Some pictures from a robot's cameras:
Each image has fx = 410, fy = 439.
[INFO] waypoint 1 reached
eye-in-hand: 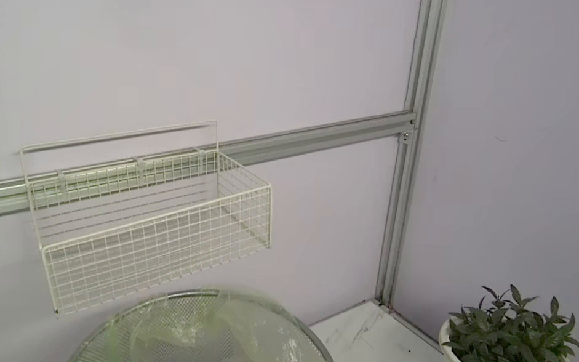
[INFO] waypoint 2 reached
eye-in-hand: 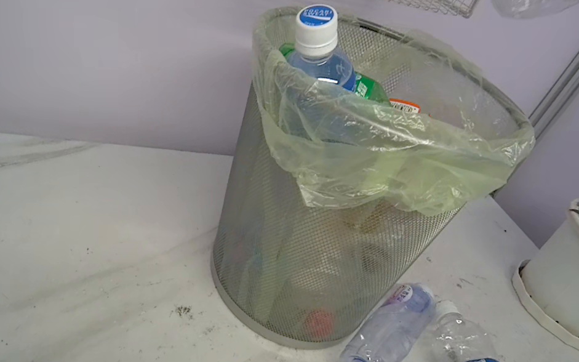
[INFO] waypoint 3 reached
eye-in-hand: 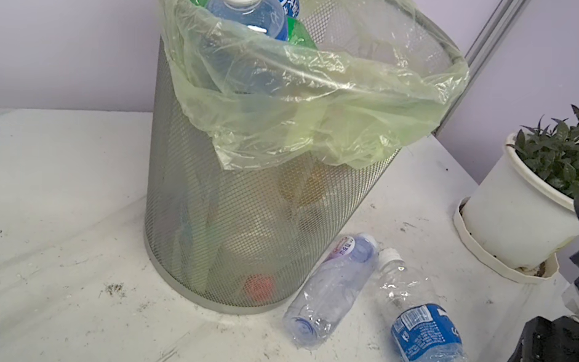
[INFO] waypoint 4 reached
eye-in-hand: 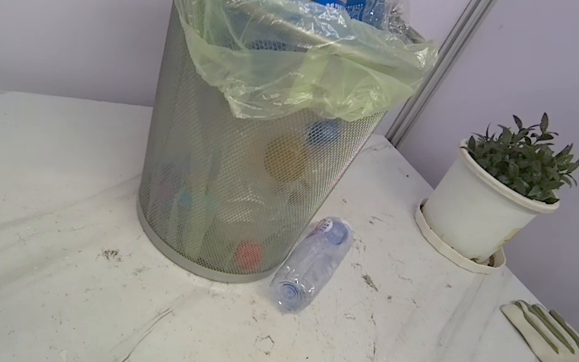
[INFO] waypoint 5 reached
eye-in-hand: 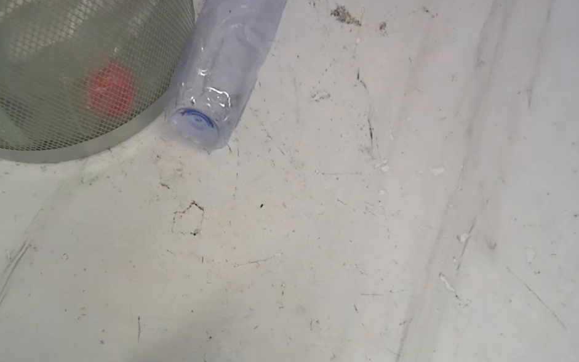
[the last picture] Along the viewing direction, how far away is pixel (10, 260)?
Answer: 0.242 m.
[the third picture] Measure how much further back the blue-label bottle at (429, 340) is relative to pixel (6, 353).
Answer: 0.124 m.
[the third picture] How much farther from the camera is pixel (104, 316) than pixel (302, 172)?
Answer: 0.076 m.
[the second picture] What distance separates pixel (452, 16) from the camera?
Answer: 0.752 m.
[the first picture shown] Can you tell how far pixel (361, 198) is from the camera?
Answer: 0.880 m.
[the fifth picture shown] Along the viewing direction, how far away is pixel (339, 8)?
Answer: 0.376 m.
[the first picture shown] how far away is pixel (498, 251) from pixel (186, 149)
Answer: 0.580 m.
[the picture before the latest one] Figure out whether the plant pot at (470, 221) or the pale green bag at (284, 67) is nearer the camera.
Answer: The pale green bag.
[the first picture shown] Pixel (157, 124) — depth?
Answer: 0.560 m.
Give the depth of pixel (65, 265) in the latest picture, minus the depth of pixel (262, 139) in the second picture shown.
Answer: -0.131 m.
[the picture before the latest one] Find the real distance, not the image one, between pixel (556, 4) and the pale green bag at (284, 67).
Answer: 0.747 m.
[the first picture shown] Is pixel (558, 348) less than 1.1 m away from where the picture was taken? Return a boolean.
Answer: True
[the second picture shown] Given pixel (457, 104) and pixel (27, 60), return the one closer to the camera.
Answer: Pixel (457, 104).
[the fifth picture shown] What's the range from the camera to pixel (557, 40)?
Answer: 0.381 m.
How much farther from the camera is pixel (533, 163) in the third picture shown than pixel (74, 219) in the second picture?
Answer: 0.138 m.
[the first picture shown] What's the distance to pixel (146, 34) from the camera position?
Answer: 0.518 m.
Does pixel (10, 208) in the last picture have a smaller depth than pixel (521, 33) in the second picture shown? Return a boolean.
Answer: True
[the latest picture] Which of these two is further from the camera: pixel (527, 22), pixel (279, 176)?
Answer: Pixel (527, 22).
